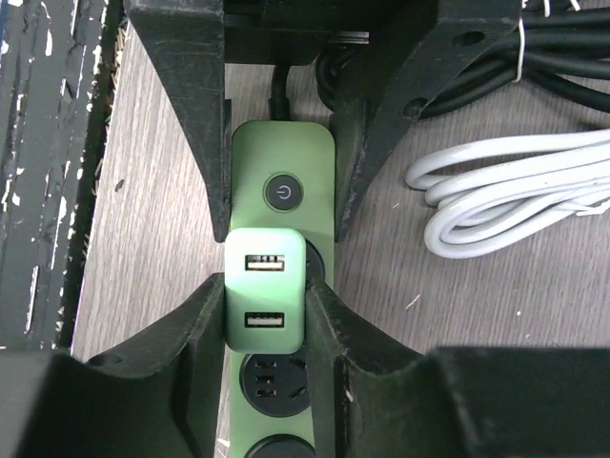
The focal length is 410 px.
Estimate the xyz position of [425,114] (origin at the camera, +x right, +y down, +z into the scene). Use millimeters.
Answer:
(57, -55, 204)

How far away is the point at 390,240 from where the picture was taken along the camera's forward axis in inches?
8.31

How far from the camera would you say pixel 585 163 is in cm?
17.4

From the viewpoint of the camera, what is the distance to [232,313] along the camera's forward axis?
12.7cm

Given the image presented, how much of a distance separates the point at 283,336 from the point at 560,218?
5.72 inches

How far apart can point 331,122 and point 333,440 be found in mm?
144

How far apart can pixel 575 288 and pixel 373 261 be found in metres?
0.096

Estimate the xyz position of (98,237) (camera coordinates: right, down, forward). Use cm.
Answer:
(-11.4, 0.4, 21.8)

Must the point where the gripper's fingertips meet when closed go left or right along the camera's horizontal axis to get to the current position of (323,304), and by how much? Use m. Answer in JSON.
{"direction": "right", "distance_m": 0.020}

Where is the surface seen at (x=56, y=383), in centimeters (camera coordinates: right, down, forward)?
(-2.5, 1.5, 3.8)

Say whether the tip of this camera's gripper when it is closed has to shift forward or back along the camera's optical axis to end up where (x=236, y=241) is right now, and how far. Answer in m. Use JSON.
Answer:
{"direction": "back", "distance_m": 0.020}

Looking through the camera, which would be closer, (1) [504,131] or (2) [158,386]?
(2) [158,386]

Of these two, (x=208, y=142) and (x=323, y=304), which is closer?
(x=323, y=304)

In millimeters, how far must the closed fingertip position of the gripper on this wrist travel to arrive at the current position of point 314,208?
46

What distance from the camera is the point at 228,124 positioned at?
0.469 ft

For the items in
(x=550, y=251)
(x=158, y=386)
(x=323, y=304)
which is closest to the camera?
(x=158, y=386)

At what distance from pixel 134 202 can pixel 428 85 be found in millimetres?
160

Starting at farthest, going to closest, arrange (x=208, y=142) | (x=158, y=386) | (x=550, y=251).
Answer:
1. (x=550, y=251)
2. (x=208, y=142)
3. (x=158, y=386)

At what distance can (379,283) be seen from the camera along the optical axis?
212mm

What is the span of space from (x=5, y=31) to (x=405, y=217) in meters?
0.242

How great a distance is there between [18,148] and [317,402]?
218 mm

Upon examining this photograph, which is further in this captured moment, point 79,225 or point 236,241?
point 79,225

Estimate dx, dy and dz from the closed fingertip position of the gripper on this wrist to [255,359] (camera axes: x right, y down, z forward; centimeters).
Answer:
(-0.5, 3.3, 1.6)

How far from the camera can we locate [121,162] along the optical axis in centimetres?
21.7

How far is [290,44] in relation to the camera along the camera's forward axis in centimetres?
15.7

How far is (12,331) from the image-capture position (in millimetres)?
220

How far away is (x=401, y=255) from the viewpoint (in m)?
0.211
